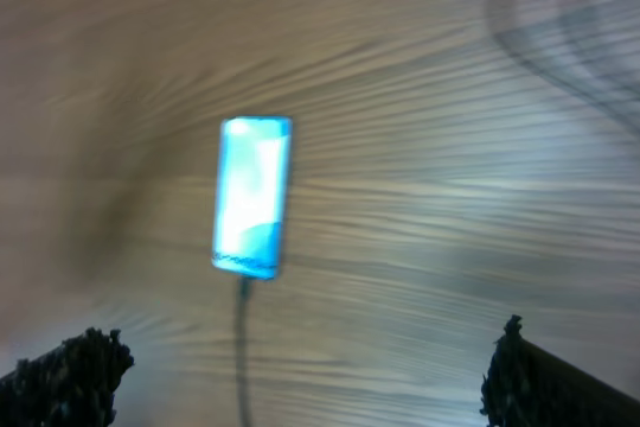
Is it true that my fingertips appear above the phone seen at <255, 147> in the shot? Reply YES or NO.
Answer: NO
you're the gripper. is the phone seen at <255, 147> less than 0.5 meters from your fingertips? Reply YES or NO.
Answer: YES
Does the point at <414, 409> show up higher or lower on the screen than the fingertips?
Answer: lower
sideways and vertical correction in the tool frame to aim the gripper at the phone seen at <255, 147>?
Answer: left: 0.054 meters / down: 0.029 meters
